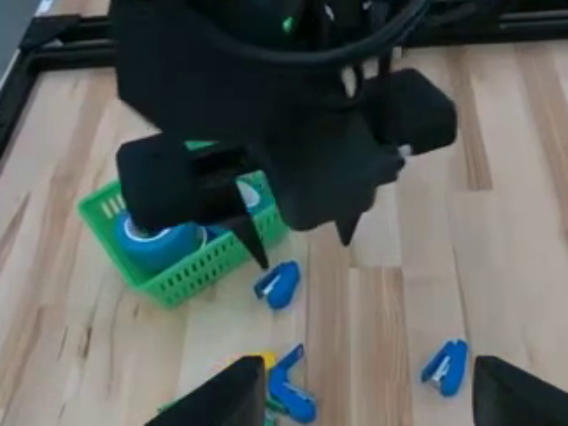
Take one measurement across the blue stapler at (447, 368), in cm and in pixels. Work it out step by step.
Physical span: about 4.0 cm
Edges: (435, 387), (465, 342)
Apparent span = sqrt((465 - 435)^2 + (387 - 342)^2) = 54 px
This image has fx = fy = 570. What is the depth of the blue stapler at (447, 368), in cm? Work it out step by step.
Distance from the camera = focal length * physical span / apparent span = 570 * 4.0 / 54 = 42.2 cm
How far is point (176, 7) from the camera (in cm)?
18.2
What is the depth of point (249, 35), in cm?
18.9
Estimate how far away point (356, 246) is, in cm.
48.7
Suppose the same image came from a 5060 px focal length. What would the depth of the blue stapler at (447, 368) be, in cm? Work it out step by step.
Distance from the camera = focal length * physical span / apparent span = 5060 * 4.0 / 54 = 374.8 cm
